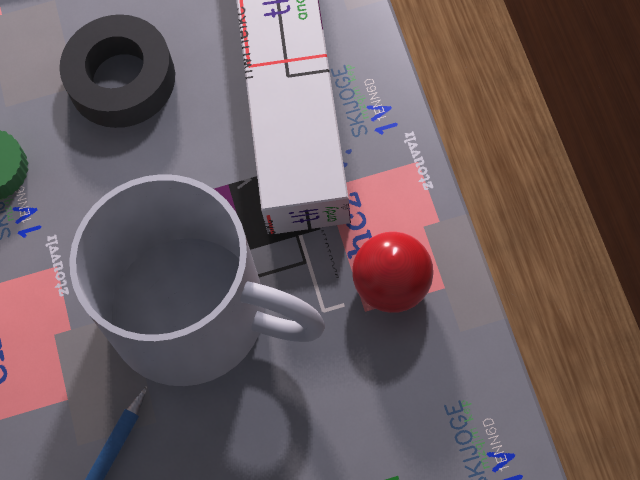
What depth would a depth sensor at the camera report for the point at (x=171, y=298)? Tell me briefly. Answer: It's about 60.9 cm away.
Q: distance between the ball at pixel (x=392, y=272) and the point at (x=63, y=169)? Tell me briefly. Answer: Just about 19.5 cm.
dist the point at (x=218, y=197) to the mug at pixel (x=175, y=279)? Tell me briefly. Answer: 8.0 cm
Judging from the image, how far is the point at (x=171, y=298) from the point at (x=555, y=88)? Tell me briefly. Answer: ~106.7 cm
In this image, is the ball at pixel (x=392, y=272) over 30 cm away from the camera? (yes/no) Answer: yes
